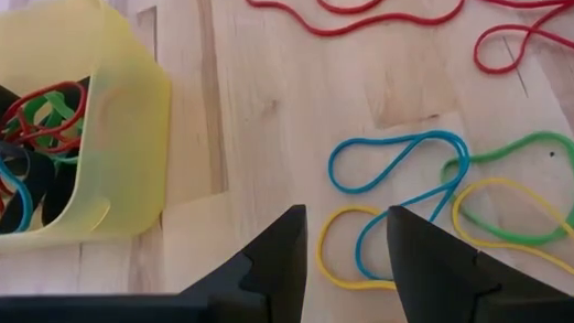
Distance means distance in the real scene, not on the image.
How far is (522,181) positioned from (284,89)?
0.135 meters

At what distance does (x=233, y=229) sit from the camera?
0.645 ft

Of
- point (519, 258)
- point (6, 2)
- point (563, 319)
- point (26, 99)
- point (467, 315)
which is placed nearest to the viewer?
point (563, 319)

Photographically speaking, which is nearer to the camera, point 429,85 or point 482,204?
point 482,204

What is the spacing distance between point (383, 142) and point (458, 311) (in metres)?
0.128

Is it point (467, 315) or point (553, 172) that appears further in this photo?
point (553, 172)

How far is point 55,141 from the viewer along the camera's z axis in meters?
0.224

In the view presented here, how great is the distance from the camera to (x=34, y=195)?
0.688 ft

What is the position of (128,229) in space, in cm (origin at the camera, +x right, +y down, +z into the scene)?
(-8.3, 3.6, 19.4)

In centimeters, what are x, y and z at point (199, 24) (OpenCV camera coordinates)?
(-6.0, -9.4, 25.0)

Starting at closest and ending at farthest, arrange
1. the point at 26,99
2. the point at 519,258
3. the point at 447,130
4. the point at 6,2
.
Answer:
the point at 519,258 < the point at 447,130 < the point at 26,99 < the point at 6,2

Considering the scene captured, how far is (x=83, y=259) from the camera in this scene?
0.725 feet

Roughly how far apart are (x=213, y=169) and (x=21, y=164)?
10.9 centimetres

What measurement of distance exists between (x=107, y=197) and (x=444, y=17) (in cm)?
19.7

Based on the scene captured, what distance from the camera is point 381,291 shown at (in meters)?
0.163

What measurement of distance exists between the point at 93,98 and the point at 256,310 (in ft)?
0.491

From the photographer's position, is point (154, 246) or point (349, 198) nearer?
point (349, 198)

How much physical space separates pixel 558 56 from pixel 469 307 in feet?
0.565

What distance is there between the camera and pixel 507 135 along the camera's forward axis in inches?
6.52

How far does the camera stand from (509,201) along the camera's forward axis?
0.514 feet

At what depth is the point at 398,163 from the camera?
0.178m

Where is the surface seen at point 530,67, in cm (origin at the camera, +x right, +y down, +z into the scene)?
(12.5, -4.8, 17.1)

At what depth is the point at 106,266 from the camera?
215 mm
